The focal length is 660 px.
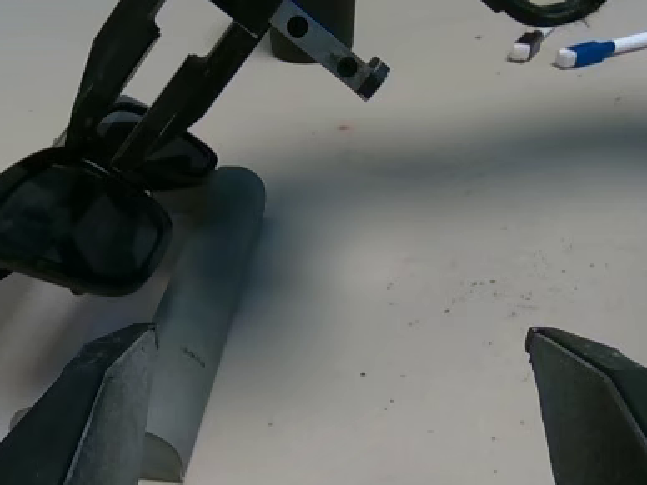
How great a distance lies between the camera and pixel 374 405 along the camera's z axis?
0.707 ft

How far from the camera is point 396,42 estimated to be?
18.81 inches

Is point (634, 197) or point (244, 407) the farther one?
point (634, 197)

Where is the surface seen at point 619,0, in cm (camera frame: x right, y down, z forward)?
(22.6, -18.5, 52.4)

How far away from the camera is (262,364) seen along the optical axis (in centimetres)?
23.2

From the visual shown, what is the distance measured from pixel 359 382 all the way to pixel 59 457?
0.509ft

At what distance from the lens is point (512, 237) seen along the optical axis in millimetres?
287

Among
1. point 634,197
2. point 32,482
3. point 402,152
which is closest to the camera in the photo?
point 32,482

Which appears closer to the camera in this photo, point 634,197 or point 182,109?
point 182,109

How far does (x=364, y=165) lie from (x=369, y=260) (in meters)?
0.08

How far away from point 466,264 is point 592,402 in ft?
0.58

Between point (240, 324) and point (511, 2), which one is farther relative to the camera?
point (240, 324)

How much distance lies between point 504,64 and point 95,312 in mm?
311

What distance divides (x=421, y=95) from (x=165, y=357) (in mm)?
260

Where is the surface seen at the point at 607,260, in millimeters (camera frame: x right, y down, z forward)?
(114, 8, 271)

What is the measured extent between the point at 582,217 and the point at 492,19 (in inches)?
10.32

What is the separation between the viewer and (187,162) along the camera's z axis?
0.27 metres

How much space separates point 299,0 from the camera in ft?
1.40

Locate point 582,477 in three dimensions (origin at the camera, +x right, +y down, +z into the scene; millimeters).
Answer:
(39, 36, 99)

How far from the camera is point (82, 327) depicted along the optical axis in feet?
0.81

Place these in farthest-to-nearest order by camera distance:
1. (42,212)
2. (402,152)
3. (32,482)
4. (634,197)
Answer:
(402,152)
(634,197)
(42,212)
(32,482)

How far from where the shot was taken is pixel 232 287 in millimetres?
251

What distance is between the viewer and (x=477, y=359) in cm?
23.0
